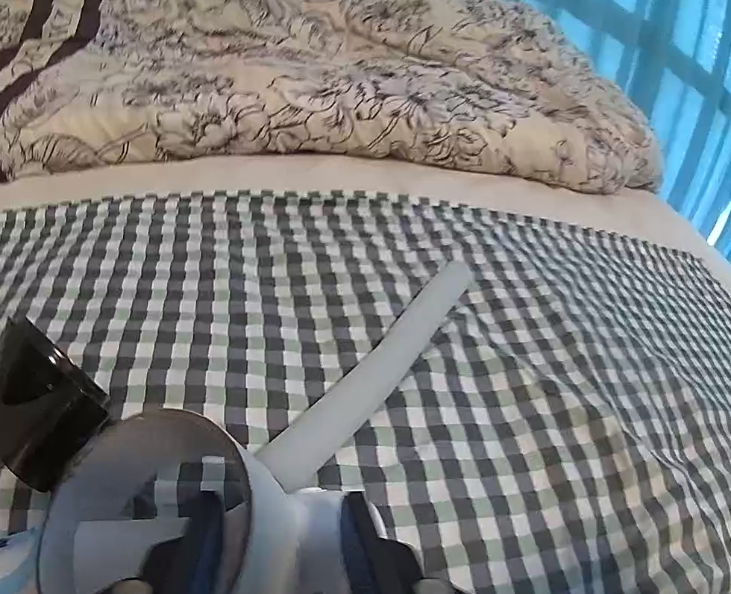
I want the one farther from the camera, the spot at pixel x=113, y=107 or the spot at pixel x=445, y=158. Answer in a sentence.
Between the spot at pixel x=113, y=107 and the spot at pixel x=445, y=158, the object deeper in the scene is the spot at pixel x=445, y=158.
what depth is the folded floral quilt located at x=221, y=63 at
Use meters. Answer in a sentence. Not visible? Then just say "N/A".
The distance from the camera to the folded floral quilt located at x=221, y=63 comes out to 0.48 metres.
